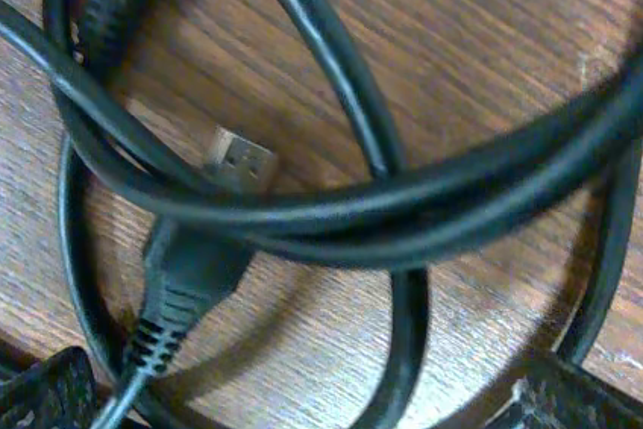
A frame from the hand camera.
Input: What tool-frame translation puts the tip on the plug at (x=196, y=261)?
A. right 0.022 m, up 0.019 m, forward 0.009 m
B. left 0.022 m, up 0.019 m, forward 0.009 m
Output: B.
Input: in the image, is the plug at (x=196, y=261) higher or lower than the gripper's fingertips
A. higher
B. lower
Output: A.
